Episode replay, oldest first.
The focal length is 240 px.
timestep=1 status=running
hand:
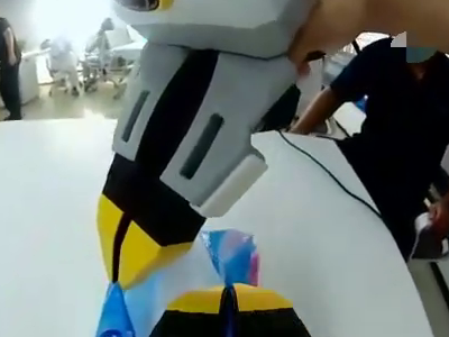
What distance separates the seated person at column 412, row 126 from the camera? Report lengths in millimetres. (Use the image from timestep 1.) 564 mm
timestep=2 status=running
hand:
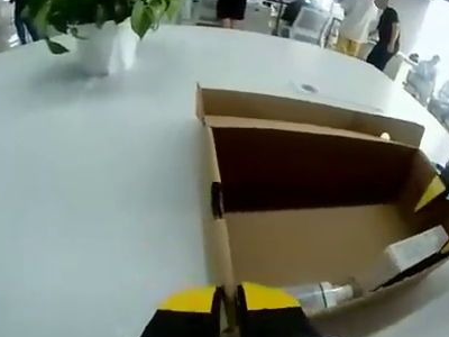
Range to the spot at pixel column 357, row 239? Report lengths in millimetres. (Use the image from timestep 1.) 250 mm
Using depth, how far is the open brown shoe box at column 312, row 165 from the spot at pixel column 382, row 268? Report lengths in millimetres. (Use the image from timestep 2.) 123 mm
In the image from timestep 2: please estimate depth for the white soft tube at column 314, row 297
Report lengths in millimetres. 156 mm
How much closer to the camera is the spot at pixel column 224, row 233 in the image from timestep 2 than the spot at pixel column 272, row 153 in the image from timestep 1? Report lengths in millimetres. 270 mm
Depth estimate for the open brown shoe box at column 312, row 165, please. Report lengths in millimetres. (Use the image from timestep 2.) 229 mm
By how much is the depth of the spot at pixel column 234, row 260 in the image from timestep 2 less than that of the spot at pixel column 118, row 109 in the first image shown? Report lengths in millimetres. 2303 mm
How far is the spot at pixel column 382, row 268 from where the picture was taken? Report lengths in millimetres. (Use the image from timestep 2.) 161 mm
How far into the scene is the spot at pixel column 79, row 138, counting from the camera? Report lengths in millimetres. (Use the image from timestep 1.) 382 mm
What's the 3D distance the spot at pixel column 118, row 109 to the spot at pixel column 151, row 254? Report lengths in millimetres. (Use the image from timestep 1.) 2785 mm
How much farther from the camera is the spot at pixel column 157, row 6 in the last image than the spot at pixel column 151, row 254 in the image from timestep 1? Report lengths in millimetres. 290 mm
